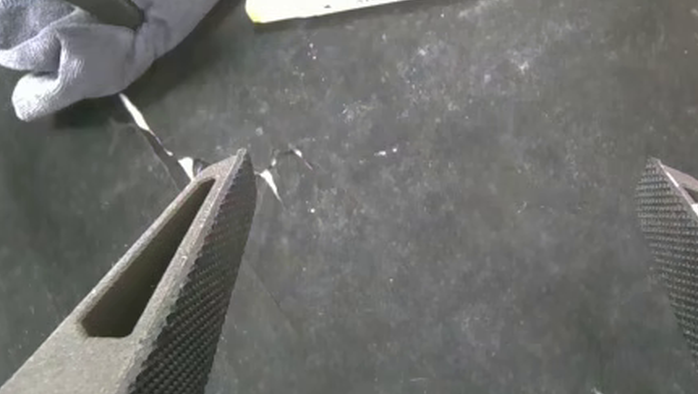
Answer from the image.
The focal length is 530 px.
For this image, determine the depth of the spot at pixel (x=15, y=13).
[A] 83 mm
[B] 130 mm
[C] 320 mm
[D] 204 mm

C

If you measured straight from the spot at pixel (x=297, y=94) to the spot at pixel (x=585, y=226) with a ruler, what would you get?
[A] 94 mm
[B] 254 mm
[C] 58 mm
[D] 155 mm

D

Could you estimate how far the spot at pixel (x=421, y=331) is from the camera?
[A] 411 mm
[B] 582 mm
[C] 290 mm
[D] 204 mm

D

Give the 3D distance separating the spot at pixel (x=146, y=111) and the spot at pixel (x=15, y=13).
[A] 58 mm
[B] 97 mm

B

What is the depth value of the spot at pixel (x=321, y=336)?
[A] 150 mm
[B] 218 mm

B

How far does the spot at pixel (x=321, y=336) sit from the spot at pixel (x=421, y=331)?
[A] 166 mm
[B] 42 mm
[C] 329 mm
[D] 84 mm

B

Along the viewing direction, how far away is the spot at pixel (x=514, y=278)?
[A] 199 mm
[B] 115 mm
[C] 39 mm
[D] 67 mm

A

